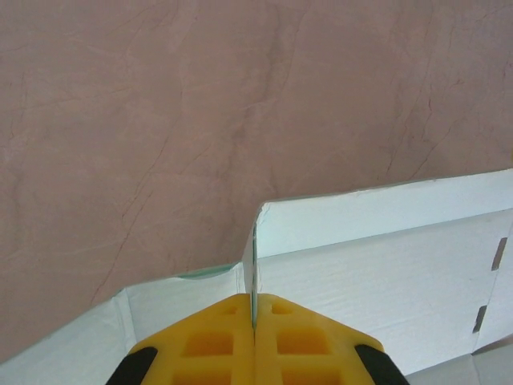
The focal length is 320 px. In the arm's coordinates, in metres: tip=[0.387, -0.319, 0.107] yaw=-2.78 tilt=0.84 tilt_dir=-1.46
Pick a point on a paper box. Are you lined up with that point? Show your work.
Paper box: at (377, 265)
Going straight down, the gripper lands at: (212, 311)
Error right in the image ≈ 0.066 m
Error up in the image ≈ 0.019 m
Image right, in the arm's axes = (cos(yaw), sin(yaw)) = (cos(-2.78), sin(-2.78)) = (-0.935, -0.354)
Image up, in the arm's axes = (-sin(yaw), cos(yaw)) = (0.354, -0.935)
Move = error right · image right + error up · image up = 0.066 · (-0.935, -0.354) + 0.019 · (0.354, -0.935) = (-0.055, -0.041) m
New position = tip + move = (0.387, -0.319) + (-0.055, -0.041) = (0.332, -0.360) m
Distance to move = √((-0.055)² + (-0.041)²) = 0.069 m
Lined up (within 0.02 m)? 0.069 ≥ 0.02, so no
